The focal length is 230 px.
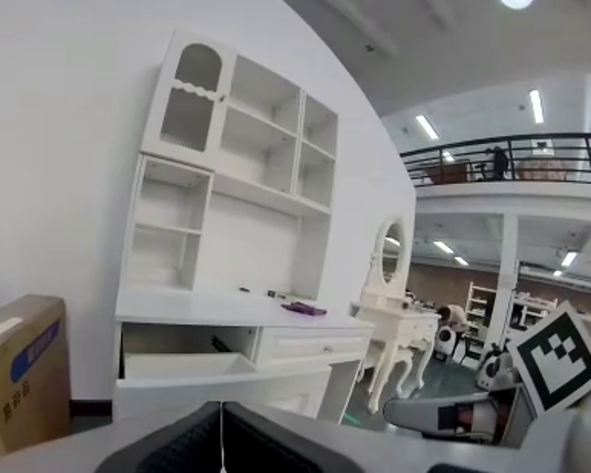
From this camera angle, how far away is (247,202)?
50.05 inches

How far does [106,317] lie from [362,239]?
183.8 centimetres

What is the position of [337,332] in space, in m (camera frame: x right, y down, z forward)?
(0.169, 0.344, 0.829)

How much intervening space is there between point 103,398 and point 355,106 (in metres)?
2.707

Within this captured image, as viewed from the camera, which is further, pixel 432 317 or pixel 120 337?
pixel 432 317

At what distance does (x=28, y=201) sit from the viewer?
1.824ft

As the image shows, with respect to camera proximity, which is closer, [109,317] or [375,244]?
[109,317]

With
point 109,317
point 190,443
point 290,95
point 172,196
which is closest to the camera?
point 190,443

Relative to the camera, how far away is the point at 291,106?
1282 millimetres

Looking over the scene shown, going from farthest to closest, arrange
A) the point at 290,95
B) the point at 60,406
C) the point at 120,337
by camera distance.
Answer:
the point at 290,95 → the point at 60,406 → the point at 120,337

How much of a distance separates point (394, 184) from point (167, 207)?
210.4 cm

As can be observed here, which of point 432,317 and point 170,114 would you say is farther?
point 432,317

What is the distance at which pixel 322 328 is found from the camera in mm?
772

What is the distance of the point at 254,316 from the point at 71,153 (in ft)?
3.348

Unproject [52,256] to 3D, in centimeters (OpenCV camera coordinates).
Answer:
(-96.0, 2.2, 60.9)

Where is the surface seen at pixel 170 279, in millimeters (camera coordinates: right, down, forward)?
(-575, 186, 961)

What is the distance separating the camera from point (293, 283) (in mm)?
1425

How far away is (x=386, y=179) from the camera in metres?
2.252

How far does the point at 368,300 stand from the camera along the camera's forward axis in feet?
6.319

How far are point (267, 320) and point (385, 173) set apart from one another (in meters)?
2.001

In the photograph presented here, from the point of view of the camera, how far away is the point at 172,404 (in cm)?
21.5

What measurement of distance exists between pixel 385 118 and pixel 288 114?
14.633 ft

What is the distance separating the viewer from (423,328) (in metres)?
1.884
